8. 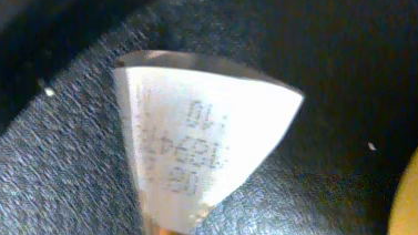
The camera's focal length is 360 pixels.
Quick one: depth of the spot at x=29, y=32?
6.7 cm
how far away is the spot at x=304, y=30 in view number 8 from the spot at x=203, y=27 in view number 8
2.4 cm
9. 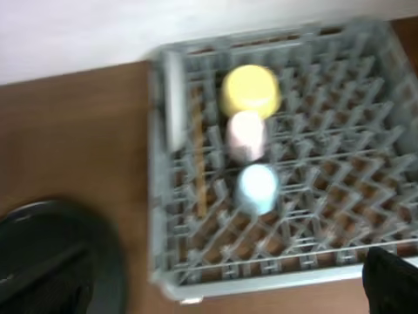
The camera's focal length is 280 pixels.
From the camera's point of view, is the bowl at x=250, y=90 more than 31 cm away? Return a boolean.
true
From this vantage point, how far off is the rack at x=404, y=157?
51.4 cm
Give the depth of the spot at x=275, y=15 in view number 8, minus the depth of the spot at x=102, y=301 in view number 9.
-41.5 cm
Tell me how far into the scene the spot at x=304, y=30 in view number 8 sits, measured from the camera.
8.9 cm
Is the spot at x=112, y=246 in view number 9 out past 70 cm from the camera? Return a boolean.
false
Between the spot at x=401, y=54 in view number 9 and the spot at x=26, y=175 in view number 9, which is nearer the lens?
the spot at x=401, y=54 in view number 9
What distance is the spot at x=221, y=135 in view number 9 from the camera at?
59.9 cm
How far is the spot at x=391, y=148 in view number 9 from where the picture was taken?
53.7 cm
